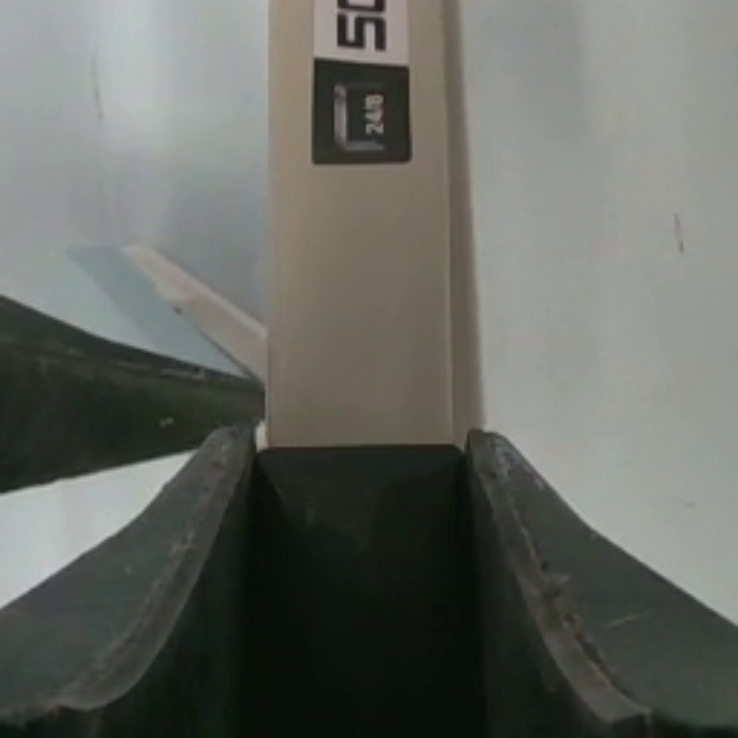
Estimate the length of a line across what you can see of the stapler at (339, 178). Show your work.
Physical span: about 2.2 cm
Endpoints: (269, 182), (453, 173)
Apparent span = sqrt((453 - 269)^2 + (182 - 173)^2) = 184 px
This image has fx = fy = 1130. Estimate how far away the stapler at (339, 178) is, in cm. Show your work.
Distance from the camera = focal length * physical span / apparent span = 1130 * 2.2 / 184 = 13.5 cm
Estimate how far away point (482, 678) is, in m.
0.13
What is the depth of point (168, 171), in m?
0.40
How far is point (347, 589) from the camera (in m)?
0.12
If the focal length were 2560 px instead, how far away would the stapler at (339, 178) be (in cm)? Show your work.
Distance from the camera = focal length * physical span / apparent span = 2560 * 2.2 / 184 = 30.6 cm
